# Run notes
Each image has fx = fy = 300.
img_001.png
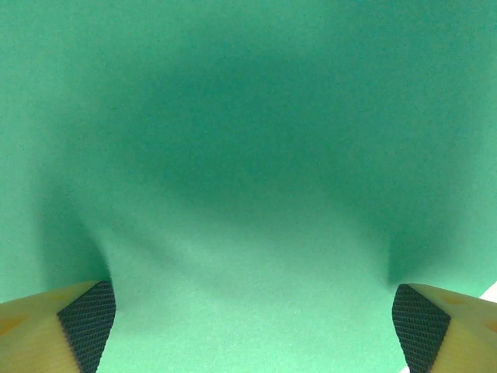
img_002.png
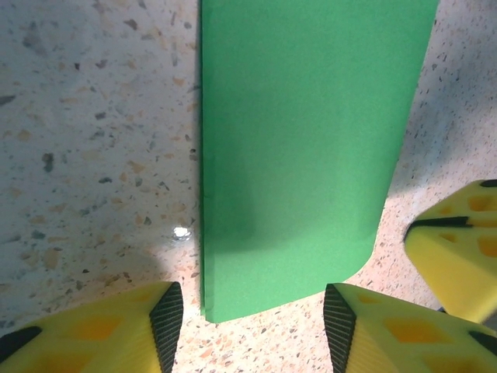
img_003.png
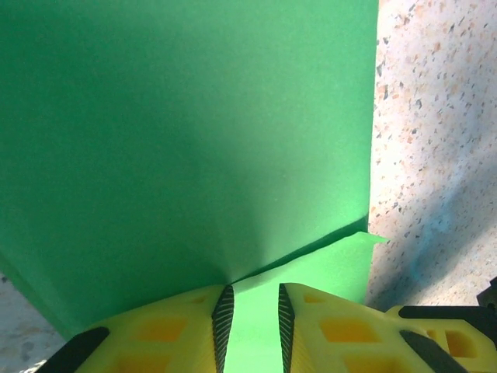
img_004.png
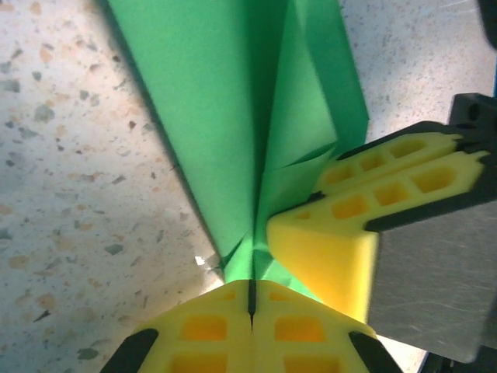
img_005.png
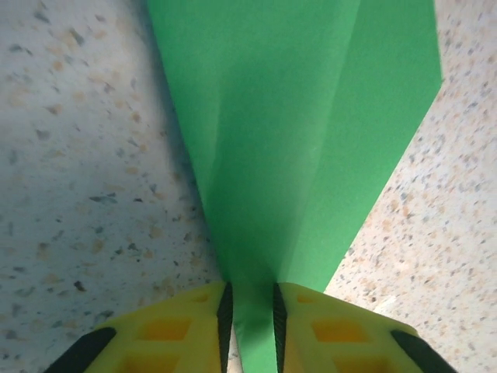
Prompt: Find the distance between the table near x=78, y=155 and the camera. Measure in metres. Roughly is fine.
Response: I'd say 0.08 m.

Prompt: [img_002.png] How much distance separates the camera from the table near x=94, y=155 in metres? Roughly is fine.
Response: About 0.07 m from the camera.

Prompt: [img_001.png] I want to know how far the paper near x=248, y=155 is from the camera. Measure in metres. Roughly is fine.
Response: 0.08 m, roughly.

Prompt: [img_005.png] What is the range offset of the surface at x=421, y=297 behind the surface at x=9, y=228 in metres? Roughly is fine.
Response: I'd say 0.06 m.

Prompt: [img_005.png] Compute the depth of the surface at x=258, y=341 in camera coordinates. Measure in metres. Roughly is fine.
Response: 0.11 m, roughly.

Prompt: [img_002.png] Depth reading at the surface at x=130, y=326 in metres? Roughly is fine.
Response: Maybe 0.06 m.

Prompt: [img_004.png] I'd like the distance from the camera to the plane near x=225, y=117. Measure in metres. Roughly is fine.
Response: Depth: 0.09 m.

